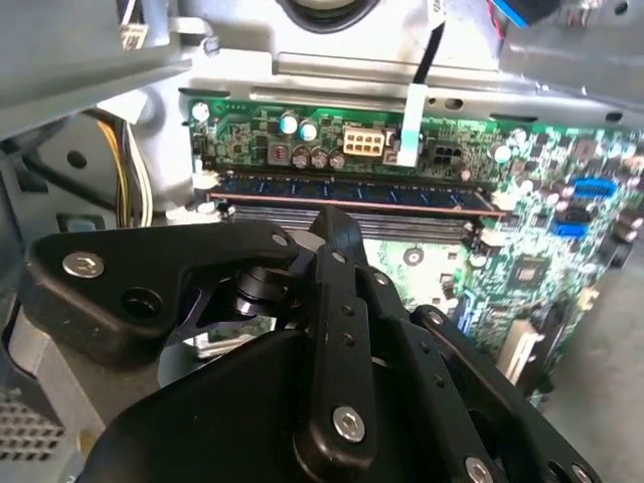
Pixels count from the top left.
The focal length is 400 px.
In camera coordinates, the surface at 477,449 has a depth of 7cm.
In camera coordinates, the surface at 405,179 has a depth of 20cm.
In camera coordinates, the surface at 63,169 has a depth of 21cm.
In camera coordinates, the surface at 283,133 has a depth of 20cm.
